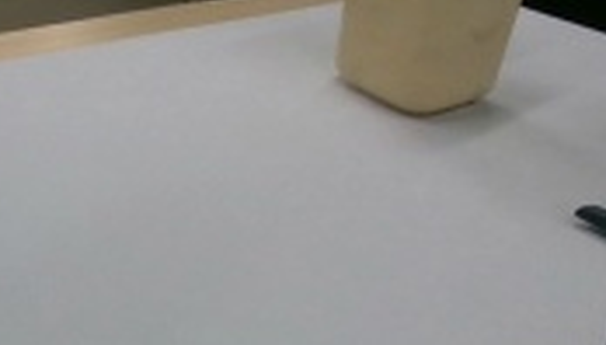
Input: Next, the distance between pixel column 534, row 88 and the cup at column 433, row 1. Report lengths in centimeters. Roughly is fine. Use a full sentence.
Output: The segment joining pixel column 534, row 88 and the cup at column 433, row 1 has a length of 14cm.
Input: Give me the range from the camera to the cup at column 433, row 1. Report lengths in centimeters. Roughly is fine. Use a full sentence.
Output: From the lens, the cup at column 433, row 1 is about 43cm away.
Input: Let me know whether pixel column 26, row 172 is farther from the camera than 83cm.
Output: No.
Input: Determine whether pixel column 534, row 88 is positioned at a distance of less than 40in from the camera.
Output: Yes.
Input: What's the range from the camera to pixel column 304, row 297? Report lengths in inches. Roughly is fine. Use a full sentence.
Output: The distance from the camera to pixel column 304, row 297 is 12in.
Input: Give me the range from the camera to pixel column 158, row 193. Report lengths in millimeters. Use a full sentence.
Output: The camera sees pixel column 158, row 193 at a depth of 343mm.
